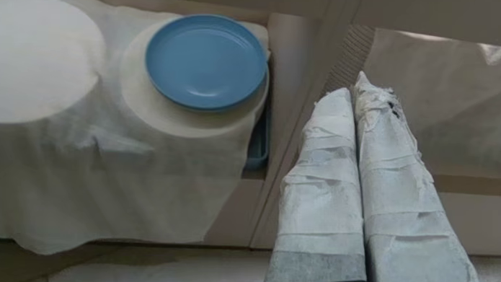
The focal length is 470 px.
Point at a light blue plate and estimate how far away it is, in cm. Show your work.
Location: (206, 55)
Edges: (145, 62), (266, 62)
Span in the image = 266 - 145 = 121 px
True span ~ 19.3 cm
Distance from the camera = focal length * true span / span in the image = 470 * 19.3 / 121 = 75.0 cm
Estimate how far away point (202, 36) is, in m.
0.809
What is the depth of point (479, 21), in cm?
47.2
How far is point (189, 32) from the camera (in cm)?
80.7
